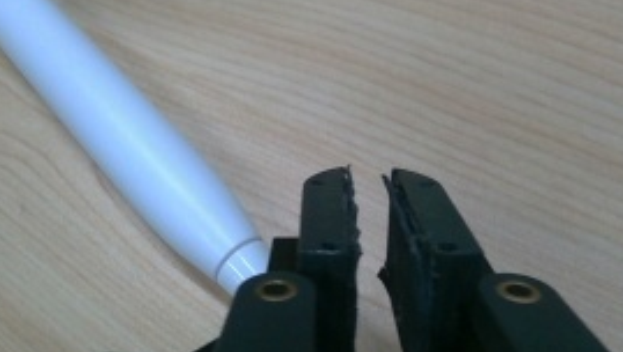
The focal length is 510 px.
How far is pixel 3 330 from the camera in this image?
144 mm

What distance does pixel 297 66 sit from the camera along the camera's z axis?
179mm

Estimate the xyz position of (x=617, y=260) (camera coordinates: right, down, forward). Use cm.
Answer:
(8.3, 2.3, 13.4)

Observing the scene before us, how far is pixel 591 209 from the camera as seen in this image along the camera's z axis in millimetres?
141

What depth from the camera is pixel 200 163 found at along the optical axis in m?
0.15

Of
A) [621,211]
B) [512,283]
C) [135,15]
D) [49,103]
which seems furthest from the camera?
[135,15]

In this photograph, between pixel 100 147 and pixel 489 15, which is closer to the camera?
pixel 100 147

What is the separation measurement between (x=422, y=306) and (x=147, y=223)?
105 mm

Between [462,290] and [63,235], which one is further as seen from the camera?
[63,235]

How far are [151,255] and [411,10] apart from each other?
4.93 inches

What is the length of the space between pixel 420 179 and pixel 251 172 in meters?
0.07

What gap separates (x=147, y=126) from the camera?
6.07 inches

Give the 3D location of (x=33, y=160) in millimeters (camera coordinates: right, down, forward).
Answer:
(-94, -5, 172)

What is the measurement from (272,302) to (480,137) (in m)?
0.11

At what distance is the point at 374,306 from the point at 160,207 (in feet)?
0.21

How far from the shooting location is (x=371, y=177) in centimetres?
15.5

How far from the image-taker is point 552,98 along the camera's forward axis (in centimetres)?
16.1

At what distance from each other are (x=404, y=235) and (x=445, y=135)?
82 mm

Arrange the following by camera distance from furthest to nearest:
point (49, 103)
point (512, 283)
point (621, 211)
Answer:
1. point (49, 103)
2. point (621, 211)
3. point (512, 283)

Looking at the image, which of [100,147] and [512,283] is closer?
[512,283]

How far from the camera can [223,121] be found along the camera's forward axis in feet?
0.56

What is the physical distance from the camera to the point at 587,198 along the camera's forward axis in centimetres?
14.3

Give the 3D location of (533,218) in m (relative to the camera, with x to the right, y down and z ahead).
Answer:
(0.064, 0.012, 0.142)
